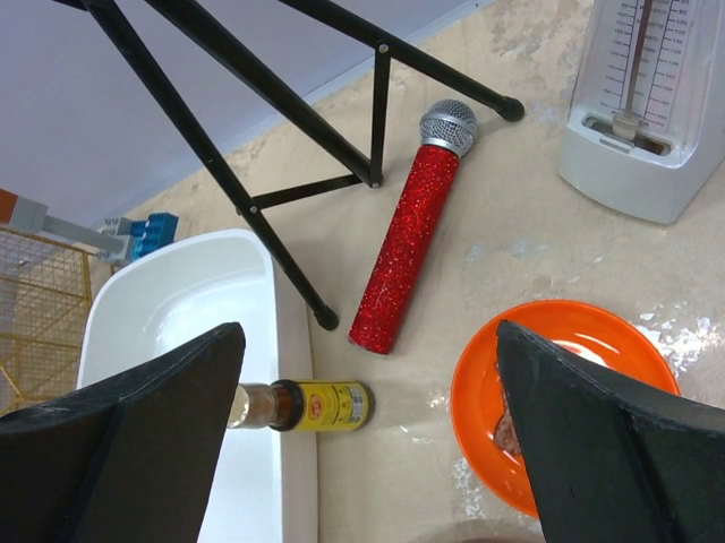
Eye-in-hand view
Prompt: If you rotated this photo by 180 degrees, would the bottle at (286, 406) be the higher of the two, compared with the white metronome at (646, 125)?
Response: yes

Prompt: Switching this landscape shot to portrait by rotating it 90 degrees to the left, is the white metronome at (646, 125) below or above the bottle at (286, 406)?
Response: above

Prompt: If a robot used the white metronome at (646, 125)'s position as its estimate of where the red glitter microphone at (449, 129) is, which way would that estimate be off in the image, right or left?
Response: right

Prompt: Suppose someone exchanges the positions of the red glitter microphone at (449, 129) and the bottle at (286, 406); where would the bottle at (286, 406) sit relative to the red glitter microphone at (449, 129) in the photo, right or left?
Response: right

